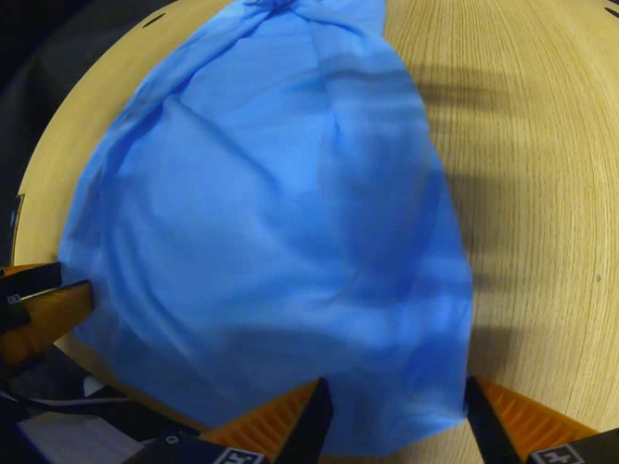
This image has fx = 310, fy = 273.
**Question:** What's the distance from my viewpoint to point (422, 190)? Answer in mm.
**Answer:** 127

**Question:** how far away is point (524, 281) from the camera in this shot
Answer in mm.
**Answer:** 109

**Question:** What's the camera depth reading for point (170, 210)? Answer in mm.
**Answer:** 170

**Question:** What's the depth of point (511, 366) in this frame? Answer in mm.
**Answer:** 102

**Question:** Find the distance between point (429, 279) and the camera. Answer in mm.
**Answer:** 121

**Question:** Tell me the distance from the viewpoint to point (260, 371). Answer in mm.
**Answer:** 139

